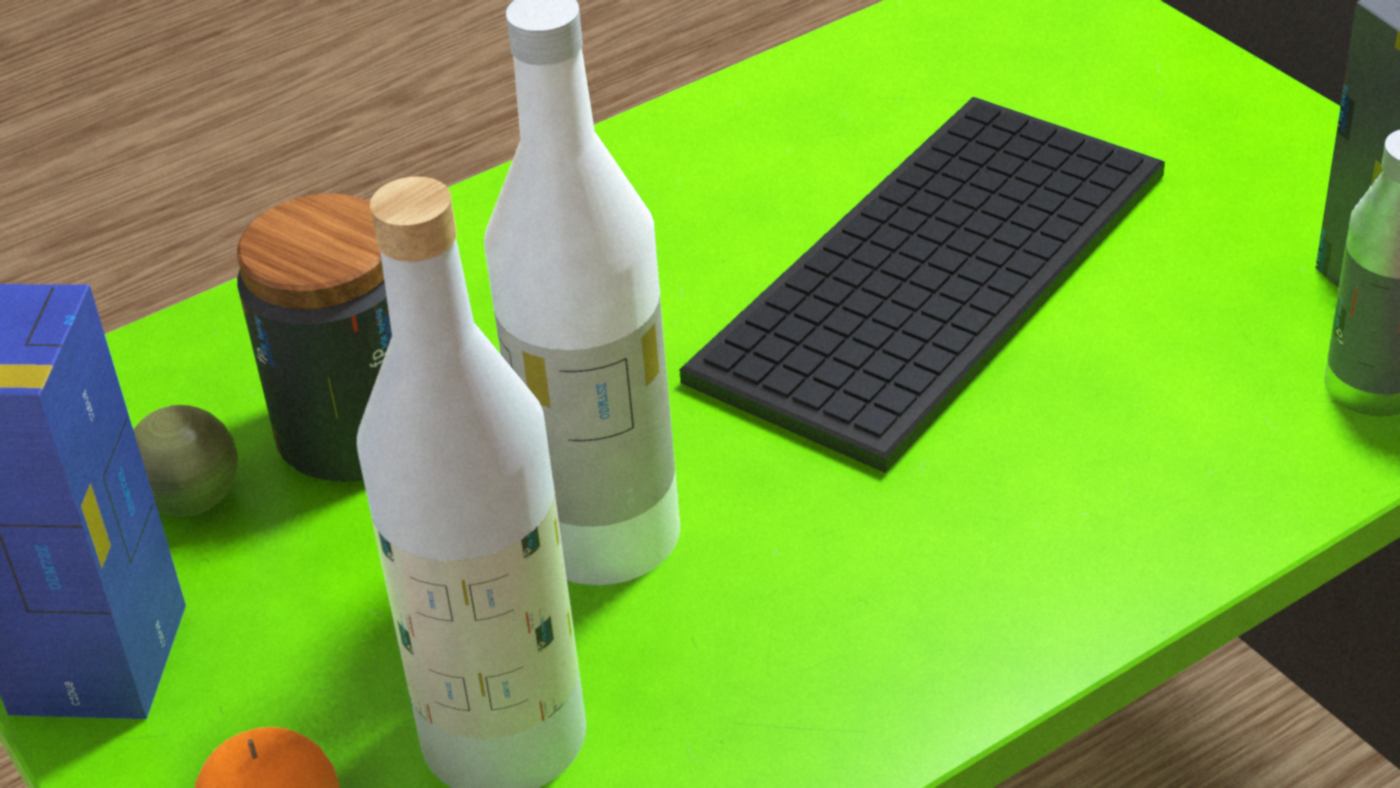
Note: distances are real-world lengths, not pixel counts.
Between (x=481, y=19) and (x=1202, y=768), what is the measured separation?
1.362m

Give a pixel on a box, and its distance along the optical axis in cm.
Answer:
[75, 521], 96.6 cm

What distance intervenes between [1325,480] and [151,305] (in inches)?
59.51

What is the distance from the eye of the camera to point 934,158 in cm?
132.1

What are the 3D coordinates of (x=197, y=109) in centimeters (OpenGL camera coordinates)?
(-58.3, 33.0, -261.8)

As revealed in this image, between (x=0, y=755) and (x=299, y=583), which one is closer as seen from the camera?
(x=299, y=583)

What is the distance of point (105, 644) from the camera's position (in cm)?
101.7

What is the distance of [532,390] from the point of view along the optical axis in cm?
102.5

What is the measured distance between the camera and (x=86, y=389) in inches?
38.18

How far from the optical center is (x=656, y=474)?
1.072 metres

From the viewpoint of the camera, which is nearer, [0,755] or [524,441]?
[524,441]

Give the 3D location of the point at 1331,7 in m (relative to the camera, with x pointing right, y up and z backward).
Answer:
(0.422, 0.258, -1.508)

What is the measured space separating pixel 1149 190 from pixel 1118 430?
20.7 centimetres

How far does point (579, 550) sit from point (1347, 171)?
45.7cm

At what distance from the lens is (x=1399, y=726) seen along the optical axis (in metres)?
1.777

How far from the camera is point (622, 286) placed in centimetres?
98.8

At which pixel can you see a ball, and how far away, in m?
[186, 458], 1.116 m

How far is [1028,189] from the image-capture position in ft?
4.242
